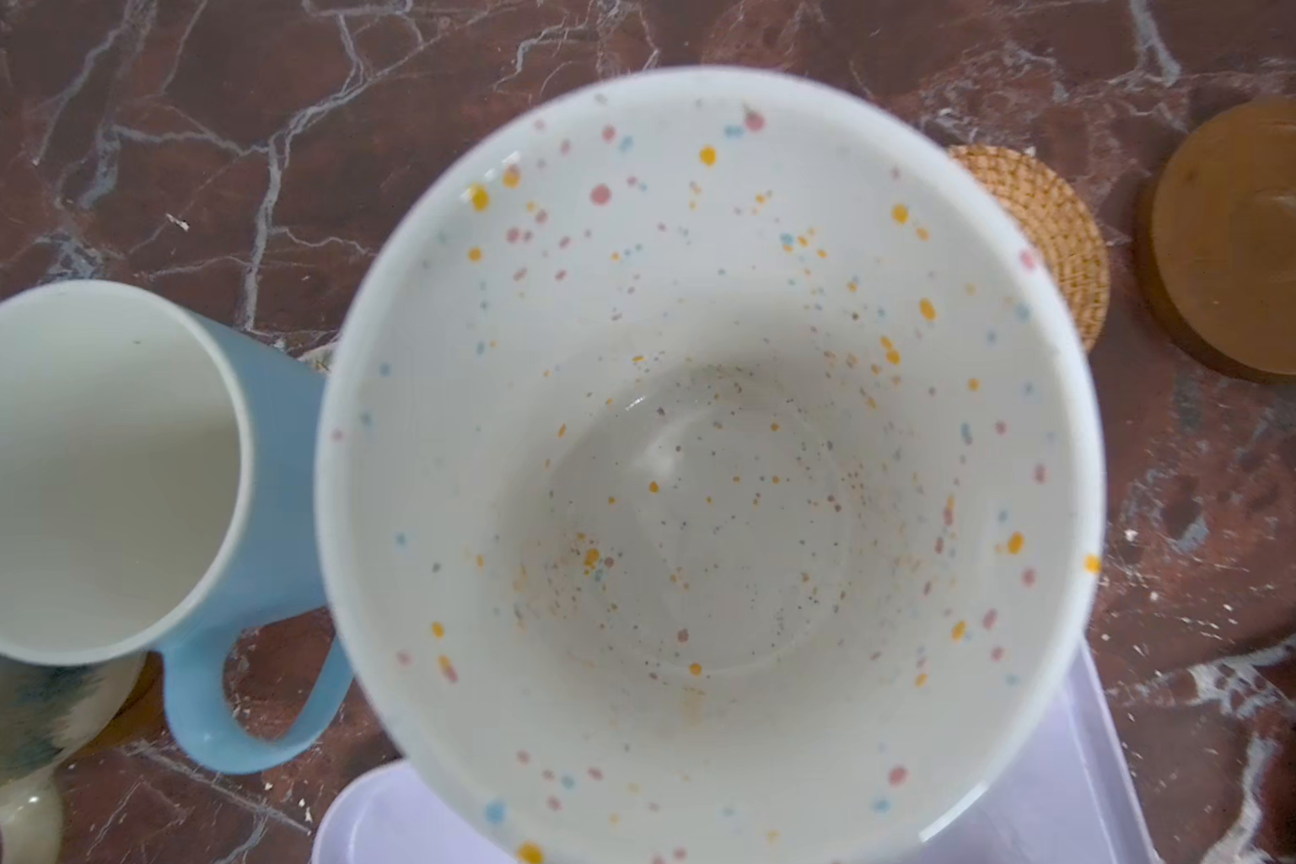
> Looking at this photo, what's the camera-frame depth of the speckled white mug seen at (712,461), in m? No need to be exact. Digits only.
0.14
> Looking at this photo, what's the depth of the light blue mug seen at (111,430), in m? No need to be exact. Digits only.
0.16
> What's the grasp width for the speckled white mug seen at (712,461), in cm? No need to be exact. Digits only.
9
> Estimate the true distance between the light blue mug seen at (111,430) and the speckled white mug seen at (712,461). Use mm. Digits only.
174
